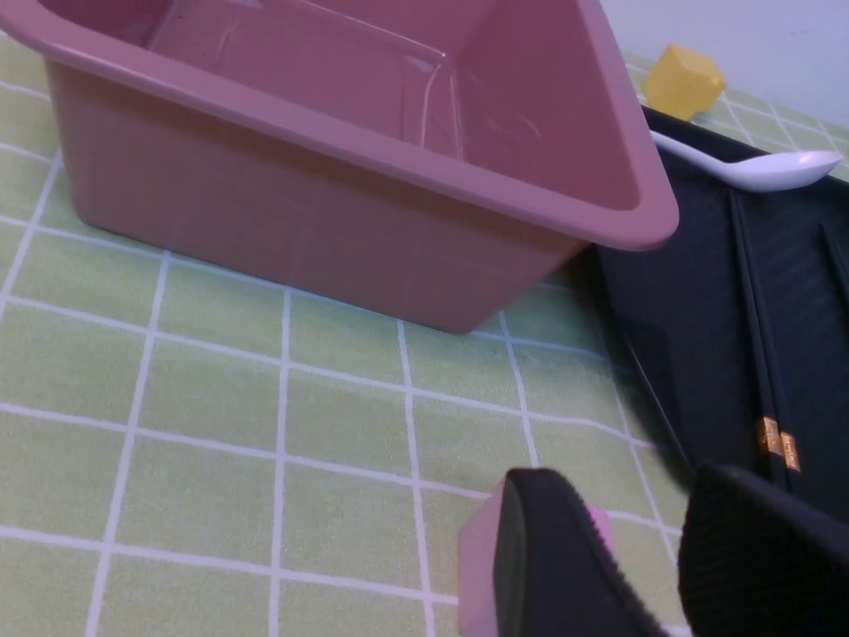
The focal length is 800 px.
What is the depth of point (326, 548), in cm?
24.1
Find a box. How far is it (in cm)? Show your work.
Location: (324, 204)
Endpoints: (65, 166), (662, 166)
Size in pixels = 662 - 65 = 597 px
Actual size ≈ 20.7 cm
Distance from the camera = focal length · actual size / size in pixels = 800 · 20.7 / 597 = 27.7 cm
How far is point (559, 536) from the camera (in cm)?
9.6
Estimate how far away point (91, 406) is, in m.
0.247
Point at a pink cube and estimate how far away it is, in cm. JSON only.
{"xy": [478, 558], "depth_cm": 24.0}
